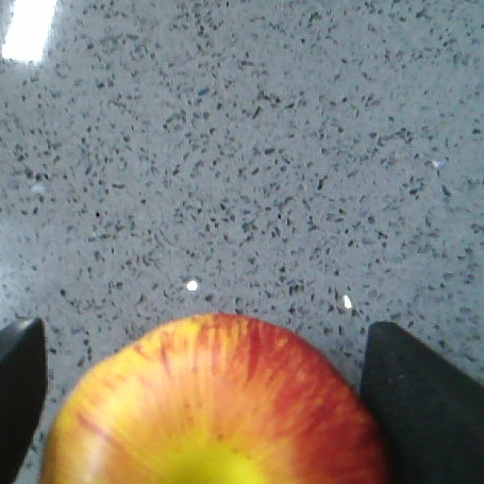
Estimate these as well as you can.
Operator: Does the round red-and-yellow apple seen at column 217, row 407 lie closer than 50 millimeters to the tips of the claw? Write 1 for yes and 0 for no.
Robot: 1
